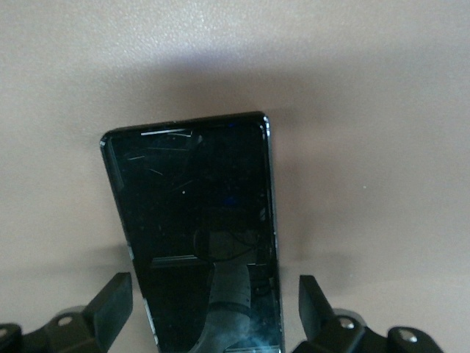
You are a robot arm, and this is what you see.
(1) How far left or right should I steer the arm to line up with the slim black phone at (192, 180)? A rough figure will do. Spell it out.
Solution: left one centimetre
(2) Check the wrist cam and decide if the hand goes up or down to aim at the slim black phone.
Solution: up
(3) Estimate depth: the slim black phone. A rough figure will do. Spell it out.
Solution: twelve centimetres
